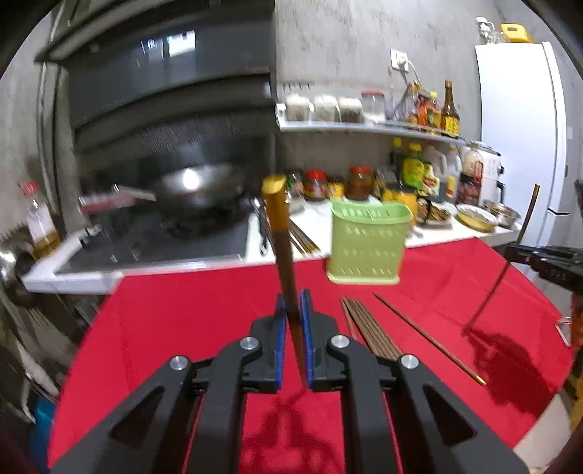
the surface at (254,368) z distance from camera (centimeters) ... 6
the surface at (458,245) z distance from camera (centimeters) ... 49
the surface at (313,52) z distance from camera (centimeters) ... 60
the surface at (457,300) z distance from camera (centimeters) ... 33
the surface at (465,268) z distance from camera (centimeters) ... 41
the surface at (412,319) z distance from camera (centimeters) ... 31
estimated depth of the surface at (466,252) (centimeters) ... 46
